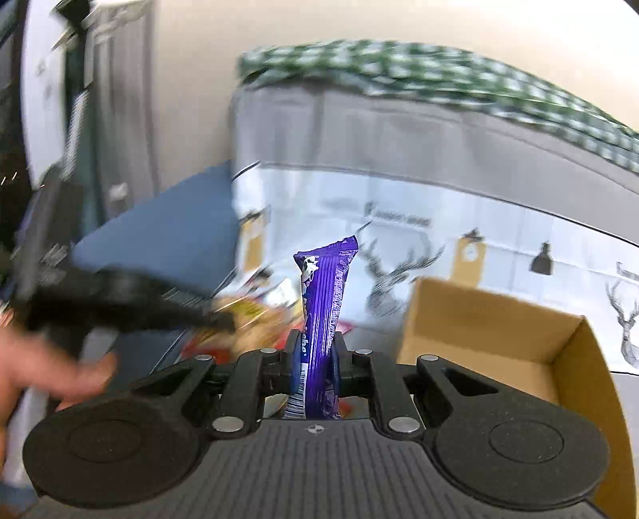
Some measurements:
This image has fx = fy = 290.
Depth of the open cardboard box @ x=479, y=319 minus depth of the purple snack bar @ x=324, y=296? Around 23.1cm deeper.
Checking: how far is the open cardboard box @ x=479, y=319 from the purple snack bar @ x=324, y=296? Around 32.4cm, point to point.
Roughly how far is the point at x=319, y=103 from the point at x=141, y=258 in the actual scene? approx 42.0cm
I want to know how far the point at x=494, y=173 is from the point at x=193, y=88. It comes to 82.3cm.
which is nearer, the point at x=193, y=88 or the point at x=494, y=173 The point at x=494, y=173 is closest.
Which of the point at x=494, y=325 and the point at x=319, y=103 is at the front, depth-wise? The point at x=494, y=325, by the look of it.
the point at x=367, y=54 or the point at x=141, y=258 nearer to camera Pretty sure it's the point at x=141, y=258.
